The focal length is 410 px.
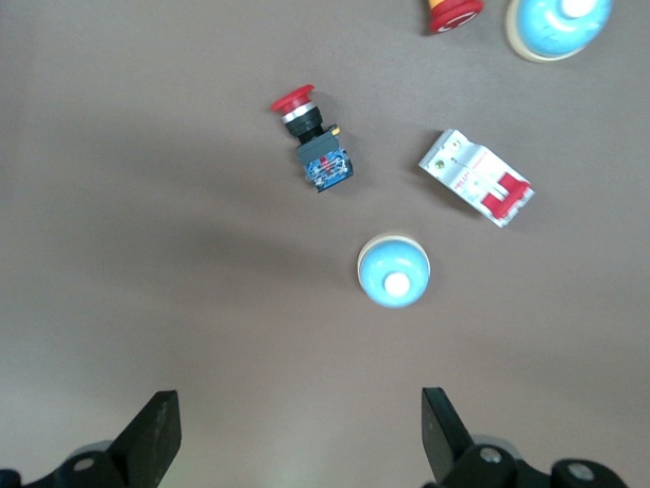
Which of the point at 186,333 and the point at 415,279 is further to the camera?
the point at 186,333

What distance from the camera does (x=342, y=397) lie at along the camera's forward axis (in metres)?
0.41

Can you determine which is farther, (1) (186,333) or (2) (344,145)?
(1) (186,333)

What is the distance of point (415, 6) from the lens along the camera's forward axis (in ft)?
1.02

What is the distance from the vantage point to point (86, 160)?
36.1cm

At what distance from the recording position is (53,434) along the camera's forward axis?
0.45 metres

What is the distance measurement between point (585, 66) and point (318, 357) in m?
0.34

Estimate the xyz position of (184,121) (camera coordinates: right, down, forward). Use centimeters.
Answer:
(-11.8, -10.3, 34.6)

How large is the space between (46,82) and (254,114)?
177 mm

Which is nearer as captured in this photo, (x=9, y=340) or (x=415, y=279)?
(x=415, y=279)

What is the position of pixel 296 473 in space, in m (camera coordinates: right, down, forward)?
(-0.031, 0.253, 0.448)

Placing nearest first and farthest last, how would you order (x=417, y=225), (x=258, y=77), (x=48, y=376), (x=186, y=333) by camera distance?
(x=258, y=77), (x=417, y=225), (x=186, y=333), (x=48, y=376)

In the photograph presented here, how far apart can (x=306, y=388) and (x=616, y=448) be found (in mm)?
321

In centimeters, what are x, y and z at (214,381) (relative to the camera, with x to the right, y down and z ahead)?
(-11.4, 14.0, 42.0)

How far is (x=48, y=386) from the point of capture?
0.44 m

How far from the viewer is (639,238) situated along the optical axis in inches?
13.73

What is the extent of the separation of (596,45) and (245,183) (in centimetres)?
29.6

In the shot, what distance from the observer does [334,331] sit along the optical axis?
0.39 metres

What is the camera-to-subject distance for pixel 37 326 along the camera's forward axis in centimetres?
41.5

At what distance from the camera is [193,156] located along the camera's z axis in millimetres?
354

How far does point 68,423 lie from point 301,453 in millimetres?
258

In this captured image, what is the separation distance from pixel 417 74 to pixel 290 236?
17.1 cm

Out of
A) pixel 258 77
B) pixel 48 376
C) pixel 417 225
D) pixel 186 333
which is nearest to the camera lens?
pixel 258 77
